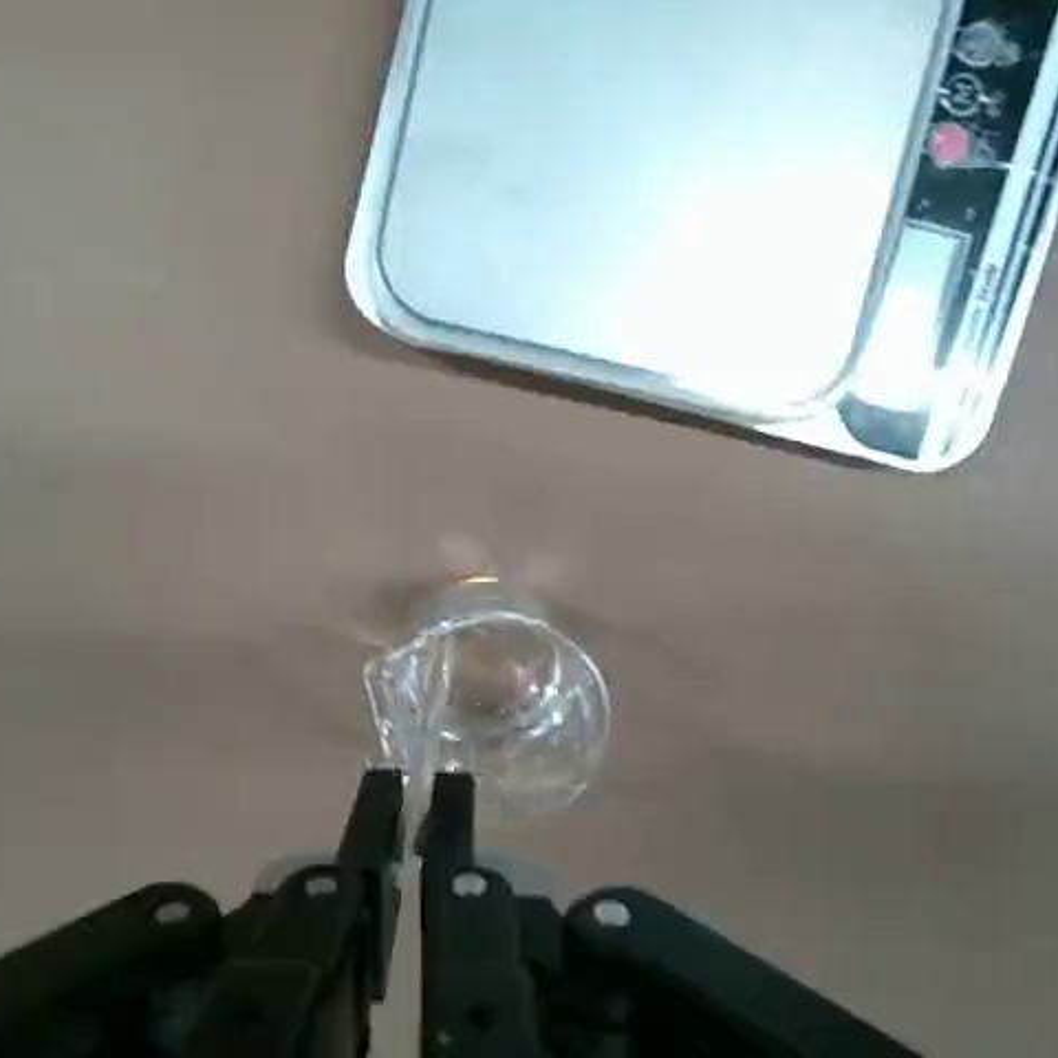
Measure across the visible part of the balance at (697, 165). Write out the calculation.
Physical size ~ 20.2 cm
Edges: (385, 93), (1048, 246)
Size in the image = sqrt((1048 - 385)**2 + (246 - 93)**2) = 680 px
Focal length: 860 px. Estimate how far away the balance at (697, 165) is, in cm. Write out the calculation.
Distance = focal length * physical size / size in the image = 860 * 20.2 / 680 = 25.5 cm
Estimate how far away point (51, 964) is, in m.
0.093
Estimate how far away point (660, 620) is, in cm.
28.9
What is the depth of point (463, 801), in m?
0.138
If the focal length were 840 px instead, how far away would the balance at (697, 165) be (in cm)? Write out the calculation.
Distance = focal length * physical size / size in the image = 840 * 20.2 / 680 = 25.0 cm
